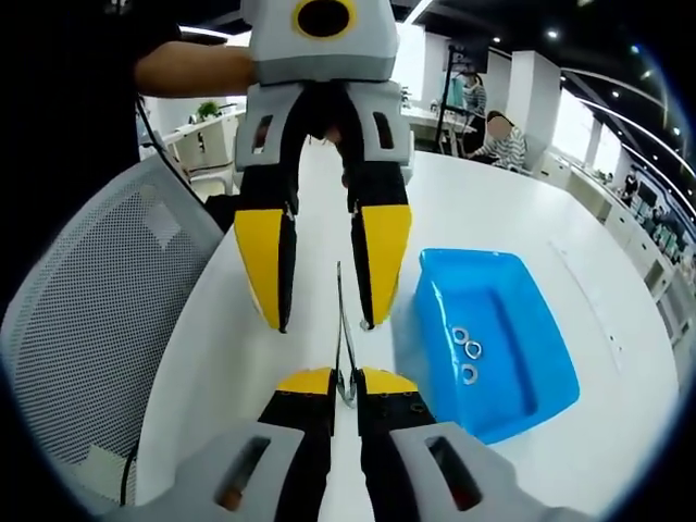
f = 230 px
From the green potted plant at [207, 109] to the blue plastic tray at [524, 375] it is 4078 mm.
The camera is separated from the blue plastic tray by 151 mm.
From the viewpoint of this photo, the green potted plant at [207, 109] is 2384 mm away.
